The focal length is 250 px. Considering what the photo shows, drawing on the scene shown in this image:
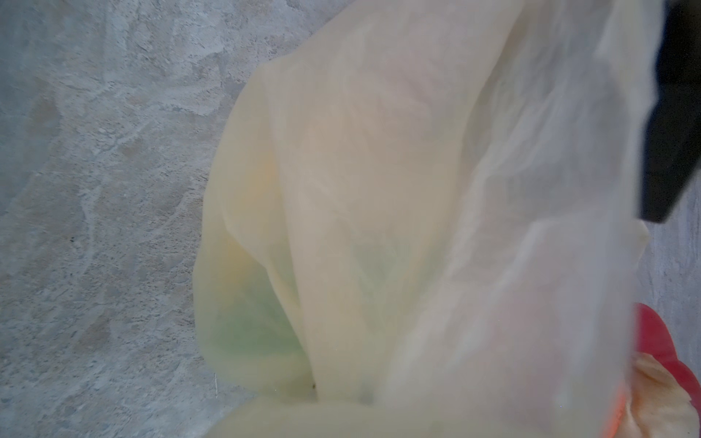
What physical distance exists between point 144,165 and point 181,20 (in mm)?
106

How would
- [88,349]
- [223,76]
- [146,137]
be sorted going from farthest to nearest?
1. [223,76]
2. [146,137]
3. [88,349]

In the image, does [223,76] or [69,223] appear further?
[223,76]

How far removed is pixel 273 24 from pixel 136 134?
13.1 cm

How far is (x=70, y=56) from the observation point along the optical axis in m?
0.153

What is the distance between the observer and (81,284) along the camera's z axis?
13.6 centimetres

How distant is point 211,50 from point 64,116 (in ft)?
0.322

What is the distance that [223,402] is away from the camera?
0.483 feet

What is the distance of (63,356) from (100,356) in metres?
0.016

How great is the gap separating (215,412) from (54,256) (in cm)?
12.2

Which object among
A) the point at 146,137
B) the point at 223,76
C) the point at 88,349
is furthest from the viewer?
the point at 223,76

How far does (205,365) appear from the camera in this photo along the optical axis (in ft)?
0.485

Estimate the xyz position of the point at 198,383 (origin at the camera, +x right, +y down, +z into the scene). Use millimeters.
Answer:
(-86, 88, 145)

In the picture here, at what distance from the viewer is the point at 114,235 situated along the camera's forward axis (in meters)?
0.145

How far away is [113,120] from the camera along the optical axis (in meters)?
0.154

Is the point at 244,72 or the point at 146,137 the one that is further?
the point at 244,72

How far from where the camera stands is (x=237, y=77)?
0.601 ft

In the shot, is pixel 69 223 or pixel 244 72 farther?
pixel 244 72

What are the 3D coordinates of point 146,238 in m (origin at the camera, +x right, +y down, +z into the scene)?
(-0.120, 0.008, 0.149)

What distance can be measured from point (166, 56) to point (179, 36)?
0.059ft

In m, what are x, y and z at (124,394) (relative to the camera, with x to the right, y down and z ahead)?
(-0.120, 0.087, 0.134)

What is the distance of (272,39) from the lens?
0.197 meters

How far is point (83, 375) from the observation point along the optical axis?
13.0cm
